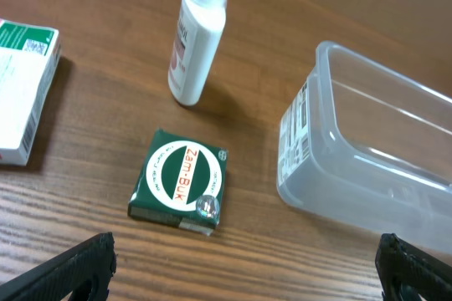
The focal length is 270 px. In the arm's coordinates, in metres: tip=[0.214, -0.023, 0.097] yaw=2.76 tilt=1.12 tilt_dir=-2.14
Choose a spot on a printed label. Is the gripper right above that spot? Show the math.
Printed label: at (295, 143)
Spot straight below the gripper: (182, 292)
Gap right in the image ≈ 0.072 m
Gap up in the image ≈ 0.115 m
Image right, in the arm's axes = (cos(yaw), sin(yaw)) = (cos(2.76), sin(2.76)) = (-0.928, 0.372)
Image up, in the arm's axes = (-sin(yaw), cos(yaw)) = (-0.372, -0.928)
Move = gap right × image right + gap up × image up = 0.072 × (-0.928, 0.372) + 0.115 × (-0.372, -0.928) = (-0.110, -0.080) m
Goal = tip + move = (0.214, -0.023) + (-0.110, -0.080) = (0.104, -0.103) m
Distance to move = √((-0.110)² + (-0.080)²) = 0.136 m
Lined up (within 0.02 m)? 0.136 ≥ 0.02, so no
